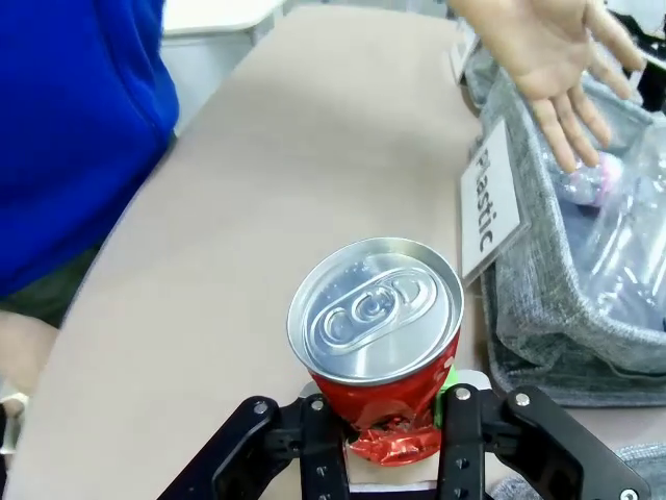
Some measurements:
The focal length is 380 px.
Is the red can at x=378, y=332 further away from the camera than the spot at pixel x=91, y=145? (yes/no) no
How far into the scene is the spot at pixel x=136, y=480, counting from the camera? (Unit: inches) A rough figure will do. around 7 inches
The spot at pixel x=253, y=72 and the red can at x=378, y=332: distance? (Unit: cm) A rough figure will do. around 48 centimeters
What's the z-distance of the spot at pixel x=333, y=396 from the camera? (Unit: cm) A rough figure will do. around 10 centimeters
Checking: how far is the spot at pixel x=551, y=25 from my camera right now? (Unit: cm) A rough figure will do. around 18 centimeters
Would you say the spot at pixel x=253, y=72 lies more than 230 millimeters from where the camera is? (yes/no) yes
